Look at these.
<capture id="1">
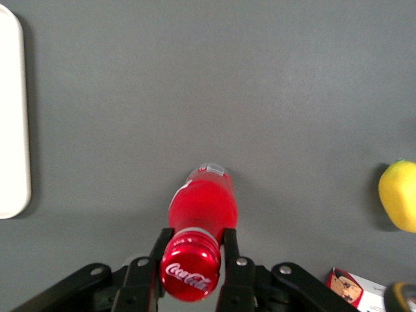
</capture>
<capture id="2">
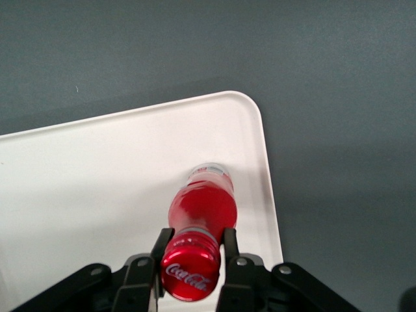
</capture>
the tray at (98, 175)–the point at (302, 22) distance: 29.2 cm.
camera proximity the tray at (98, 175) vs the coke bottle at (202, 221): The coke bottle.
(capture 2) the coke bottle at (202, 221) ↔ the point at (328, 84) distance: 22.1 cm.
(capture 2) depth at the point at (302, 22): 27.0 cm.
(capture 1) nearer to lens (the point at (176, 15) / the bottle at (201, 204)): The bottle at (201, 204).
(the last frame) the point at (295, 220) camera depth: 30.7 cm.
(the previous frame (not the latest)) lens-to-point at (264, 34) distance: 30.4 cm.
